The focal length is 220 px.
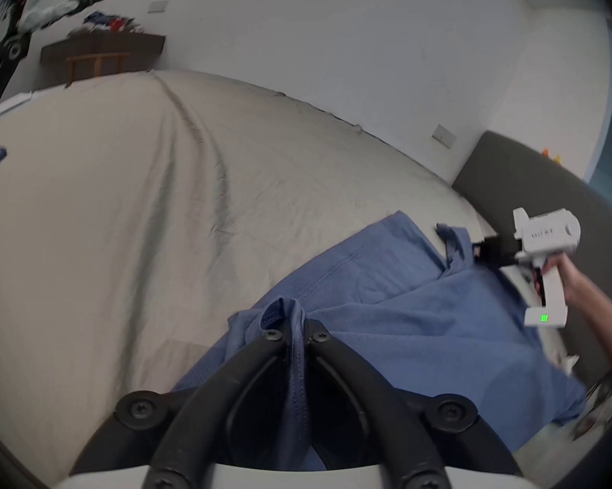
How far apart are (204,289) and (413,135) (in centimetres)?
147.9

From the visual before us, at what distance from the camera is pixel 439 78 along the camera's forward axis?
89.3 centimetres

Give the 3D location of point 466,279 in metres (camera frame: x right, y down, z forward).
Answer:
(0.232, 0.055, 0.257)

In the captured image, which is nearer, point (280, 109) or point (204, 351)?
point (204, 351)

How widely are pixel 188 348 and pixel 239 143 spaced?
0.29 m

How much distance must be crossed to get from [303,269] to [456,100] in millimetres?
1568

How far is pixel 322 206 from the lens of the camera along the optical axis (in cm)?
24.6

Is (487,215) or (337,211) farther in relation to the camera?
(487,215)

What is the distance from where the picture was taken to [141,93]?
33.4 centimetres

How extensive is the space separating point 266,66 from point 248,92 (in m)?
0.47

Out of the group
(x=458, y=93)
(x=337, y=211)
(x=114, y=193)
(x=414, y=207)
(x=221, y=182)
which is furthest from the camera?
(x=458, y=93)

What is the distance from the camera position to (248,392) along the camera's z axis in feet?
0.19

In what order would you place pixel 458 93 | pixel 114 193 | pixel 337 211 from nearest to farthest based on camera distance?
pixel 114 193 → pixel 337 211 → pixel 458 93

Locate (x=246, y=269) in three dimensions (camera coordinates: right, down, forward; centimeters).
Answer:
(-4.0, 1.7, 14.0)

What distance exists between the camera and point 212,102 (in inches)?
16.71

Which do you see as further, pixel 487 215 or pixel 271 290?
pixel 487 215

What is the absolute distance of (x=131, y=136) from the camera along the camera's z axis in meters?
0.20

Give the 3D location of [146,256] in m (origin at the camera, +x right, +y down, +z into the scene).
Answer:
(-0.099, 0.009, 0.111)

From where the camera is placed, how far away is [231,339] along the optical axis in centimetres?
10.3

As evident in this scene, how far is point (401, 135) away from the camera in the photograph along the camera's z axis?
1.17 meters

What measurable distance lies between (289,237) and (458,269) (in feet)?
0.88

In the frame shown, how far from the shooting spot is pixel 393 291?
0.19m

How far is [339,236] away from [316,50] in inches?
50.59
